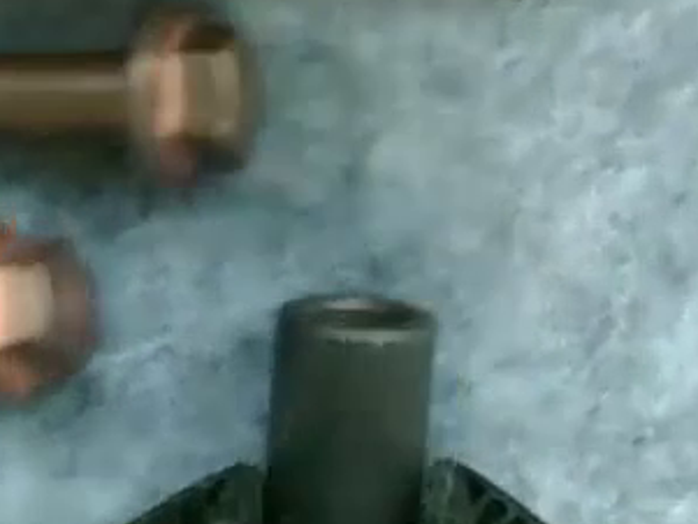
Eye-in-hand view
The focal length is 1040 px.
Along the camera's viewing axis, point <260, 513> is 11.4 centimetres out.
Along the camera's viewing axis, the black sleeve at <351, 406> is 10.7 centimetres out.
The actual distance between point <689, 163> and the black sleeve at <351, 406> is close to 4.6 centimetres.
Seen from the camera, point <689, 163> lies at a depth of 11.6 centimetres.
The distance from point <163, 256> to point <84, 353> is 1.4 centimetres.
